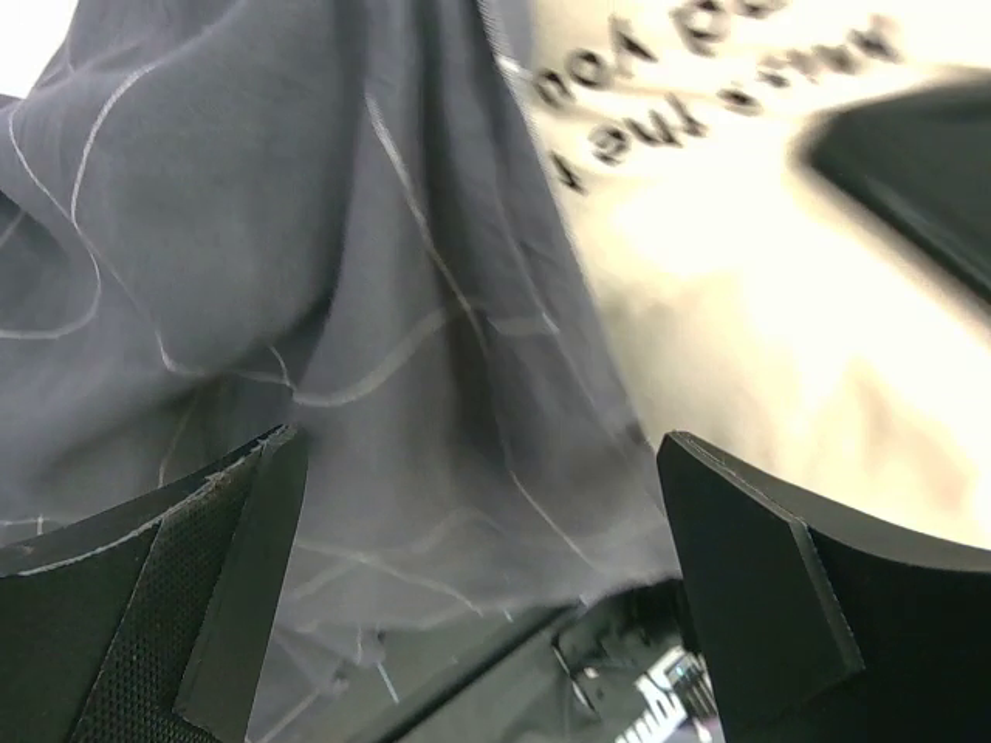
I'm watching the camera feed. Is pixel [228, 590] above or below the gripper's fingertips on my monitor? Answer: Below
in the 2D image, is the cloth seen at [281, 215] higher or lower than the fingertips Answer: Higher
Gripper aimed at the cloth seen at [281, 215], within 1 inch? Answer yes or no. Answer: No
